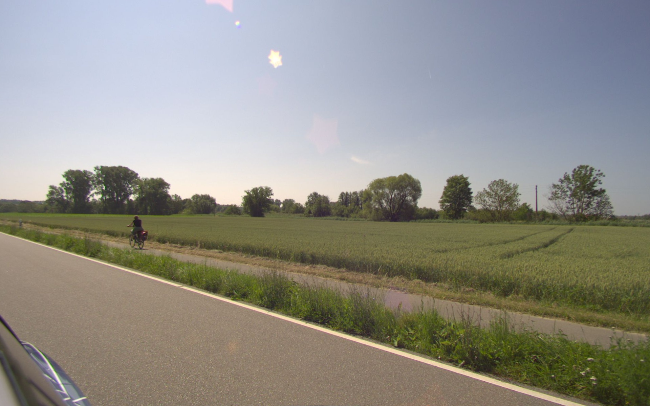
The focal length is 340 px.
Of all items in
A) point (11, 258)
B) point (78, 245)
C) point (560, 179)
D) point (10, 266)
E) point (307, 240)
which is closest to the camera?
point (10, 266)

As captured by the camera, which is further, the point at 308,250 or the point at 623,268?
the point at 308,250

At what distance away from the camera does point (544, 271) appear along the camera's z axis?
330 inches

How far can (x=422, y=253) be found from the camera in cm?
1219

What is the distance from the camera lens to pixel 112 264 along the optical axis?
34.2ft

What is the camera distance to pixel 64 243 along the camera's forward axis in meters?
14.4

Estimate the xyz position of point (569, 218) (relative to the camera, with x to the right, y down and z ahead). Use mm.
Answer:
(56555, 3578, 76378)

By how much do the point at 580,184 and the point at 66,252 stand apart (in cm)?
9252

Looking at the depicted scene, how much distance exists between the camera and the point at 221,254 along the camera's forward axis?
15056 mm

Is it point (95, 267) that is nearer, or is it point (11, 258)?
point (95, 267)

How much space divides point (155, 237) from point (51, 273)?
1274cm

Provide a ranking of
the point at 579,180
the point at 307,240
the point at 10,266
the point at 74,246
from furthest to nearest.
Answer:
the point at 579,180
the point at 307,240
the point at 74,246
the point at 10,266

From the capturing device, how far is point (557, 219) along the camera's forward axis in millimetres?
79168

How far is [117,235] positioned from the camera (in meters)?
24.9

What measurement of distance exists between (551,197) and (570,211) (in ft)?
21.8

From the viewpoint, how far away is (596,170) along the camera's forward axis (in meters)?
73.2

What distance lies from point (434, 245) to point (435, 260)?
7896 millimetres

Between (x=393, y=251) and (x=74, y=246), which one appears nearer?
(x=393, y=251)

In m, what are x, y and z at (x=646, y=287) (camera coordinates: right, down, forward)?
(6.37, 1.62, 6.59)

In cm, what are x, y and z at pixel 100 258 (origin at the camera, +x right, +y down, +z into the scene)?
(-738, 185, 1133)

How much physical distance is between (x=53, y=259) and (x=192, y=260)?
14.5 ft

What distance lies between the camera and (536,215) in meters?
79.2

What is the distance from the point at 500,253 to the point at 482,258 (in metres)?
2.91
